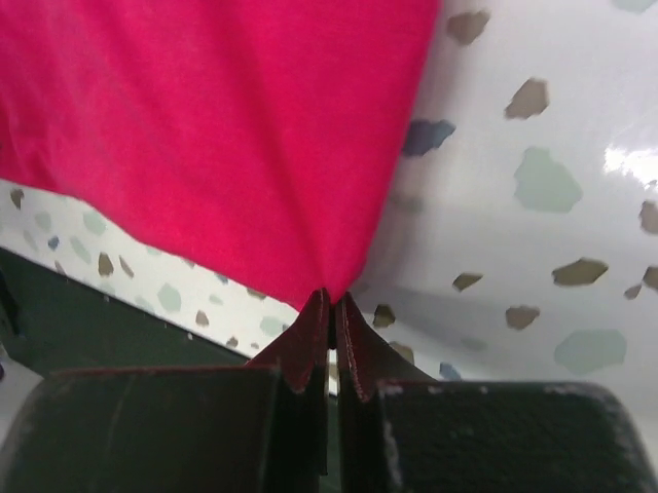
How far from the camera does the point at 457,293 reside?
136 millimetres

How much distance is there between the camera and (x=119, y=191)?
16.8cm

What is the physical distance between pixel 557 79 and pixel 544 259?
0.162ft

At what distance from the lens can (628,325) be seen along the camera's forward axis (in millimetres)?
115

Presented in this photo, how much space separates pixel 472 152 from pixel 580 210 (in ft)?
0.107

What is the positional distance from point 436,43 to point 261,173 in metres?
0.067

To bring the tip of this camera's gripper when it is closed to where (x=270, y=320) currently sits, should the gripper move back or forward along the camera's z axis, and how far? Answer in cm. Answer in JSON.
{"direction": "forward", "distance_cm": 3.7}

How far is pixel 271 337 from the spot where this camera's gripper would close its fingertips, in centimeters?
5.6

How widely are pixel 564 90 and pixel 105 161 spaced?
0.167 metres

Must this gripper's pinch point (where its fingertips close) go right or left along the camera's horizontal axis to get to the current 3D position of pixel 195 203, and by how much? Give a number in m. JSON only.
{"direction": "left", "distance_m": 0.053}

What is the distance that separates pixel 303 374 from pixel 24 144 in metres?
0.193

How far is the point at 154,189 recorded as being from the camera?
161mm

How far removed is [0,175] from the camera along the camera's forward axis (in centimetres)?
20.5

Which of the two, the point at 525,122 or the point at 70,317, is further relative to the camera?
the point at 70,317

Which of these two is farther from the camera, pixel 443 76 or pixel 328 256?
pixel 328 256

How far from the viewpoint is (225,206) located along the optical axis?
149 mm

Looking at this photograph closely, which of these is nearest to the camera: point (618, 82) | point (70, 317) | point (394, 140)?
point (618, 82)

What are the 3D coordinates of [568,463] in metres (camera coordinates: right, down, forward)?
(0.017, 0.015, 0.029)

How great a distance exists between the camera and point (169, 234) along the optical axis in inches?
6.59

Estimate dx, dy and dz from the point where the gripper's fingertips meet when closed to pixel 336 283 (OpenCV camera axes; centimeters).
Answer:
(0.1, -0.7, -1.1)

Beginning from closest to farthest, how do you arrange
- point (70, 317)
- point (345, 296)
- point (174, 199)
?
point (345, 296), point (174, 199), point (70, 317)

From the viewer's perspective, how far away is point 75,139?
172 millimetres

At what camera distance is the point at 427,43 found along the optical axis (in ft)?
0.342

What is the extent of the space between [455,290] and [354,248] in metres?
0.037

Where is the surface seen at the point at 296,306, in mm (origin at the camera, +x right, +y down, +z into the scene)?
(-16, 21, 161)

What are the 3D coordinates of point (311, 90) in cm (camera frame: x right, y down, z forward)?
(-0.8, -4.8, 11.9)

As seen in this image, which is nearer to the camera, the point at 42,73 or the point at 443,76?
the point at 443,76
